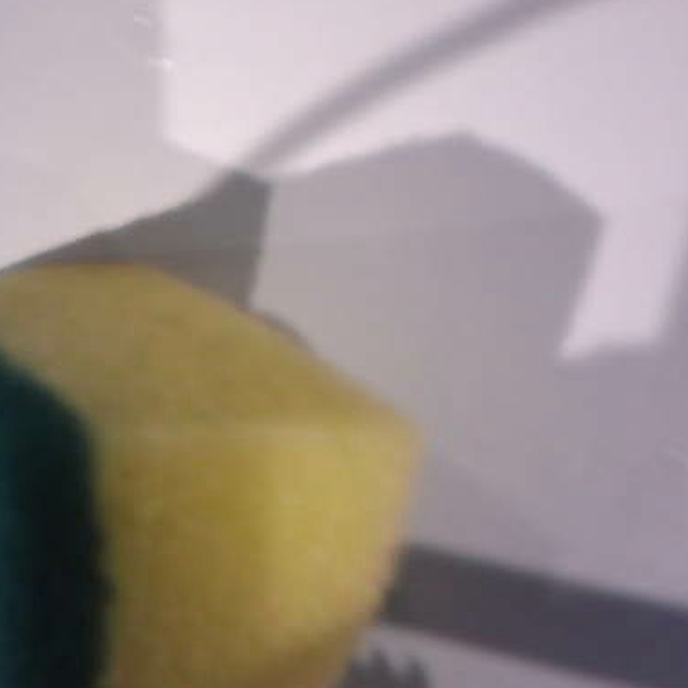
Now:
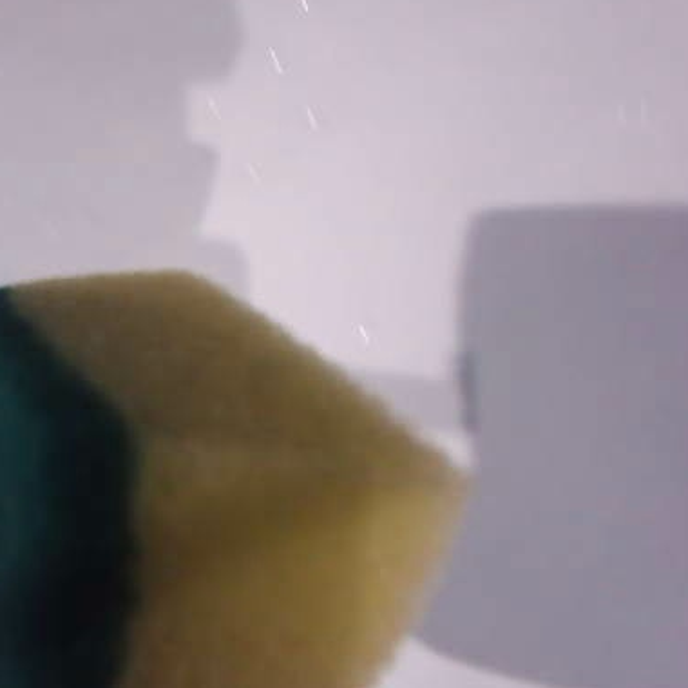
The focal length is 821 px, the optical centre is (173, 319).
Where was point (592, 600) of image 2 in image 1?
[603, 571]
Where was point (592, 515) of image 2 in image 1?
[598, 405]
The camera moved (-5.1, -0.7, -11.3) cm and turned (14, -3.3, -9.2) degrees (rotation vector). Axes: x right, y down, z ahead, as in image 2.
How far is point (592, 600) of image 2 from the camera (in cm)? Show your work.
In image 1: (603, 571)
Lens distortion: small
With the camera's turn undone = (603, 571) rotated by (-14, 3.3, 9.2) degrees = (655, 912)
Disparity in y = 912 - 600 = 312 px
Pixels from centre = 912 - 319 = 593 px
Depth = (focal length * move down - pixels from centre * move ahead) / disparity = (821 * (-0.7) - 593 * (-11.3)) / 312 = (-574.7 - (-6700.9)) / 312 = 6126.2 / 312 = 19.6 cm
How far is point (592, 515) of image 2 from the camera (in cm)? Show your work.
In image 1: (598, 405)
Lens distortion: small
With the camera's turn undone = (598, 405) rotated by (-14, 3.3, 9.2) degrees = (654, 704)
Disparity in y = 704 - 515 = 189 px
Pixels from centre = 704 - 319 = 385 px
Depth = (focal length * move down - pixels from centre * move ahead) / disparity = (821 * (-0.7) - 385 * (-11.3)) / 189 = (-574.7 - (-4350.5)) / 189 = 3775.8 / 189 = 20.0 cm
